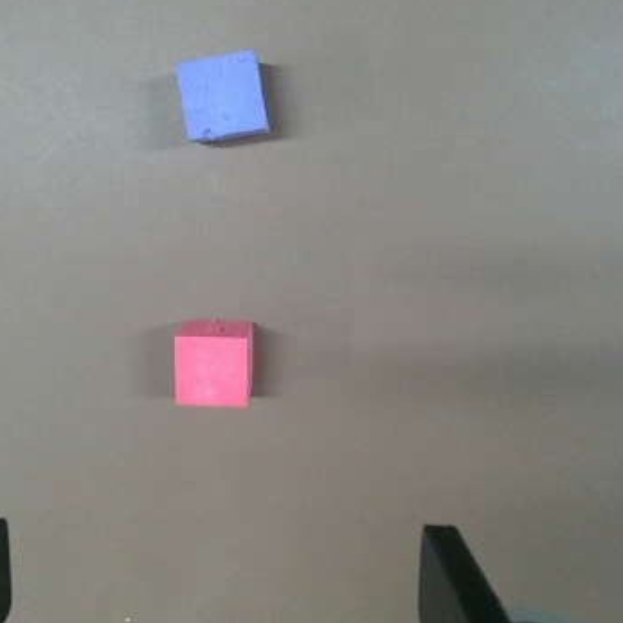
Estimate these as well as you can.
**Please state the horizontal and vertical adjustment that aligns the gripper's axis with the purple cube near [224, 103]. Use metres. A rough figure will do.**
Left 0.02 metres and up 0.18 metres

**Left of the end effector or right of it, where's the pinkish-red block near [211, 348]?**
Left

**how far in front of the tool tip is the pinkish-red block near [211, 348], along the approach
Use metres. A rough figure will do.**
About 0.41 metres

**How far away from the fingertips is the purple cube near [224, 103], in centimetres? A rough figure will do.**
About 43 centimetres

